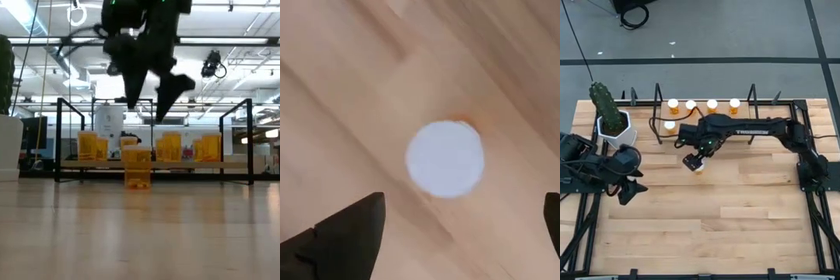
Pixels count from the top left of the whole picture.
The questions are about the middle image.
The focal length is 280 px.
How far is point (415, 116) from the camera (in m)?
0.221
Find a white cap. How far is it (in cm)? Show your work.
Location: (444, 159)
Endpoints: (405, 159), (484, 159)
Apparent size = 484 - 405 = 79 px
Actual size ≈ 4.4 cm
Depth = focal length · actual size / apparent size = 280 · 4.4 / 79 = 15.6 cm
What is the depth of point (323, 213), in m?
0.258
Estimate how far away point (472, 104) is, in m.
0.212
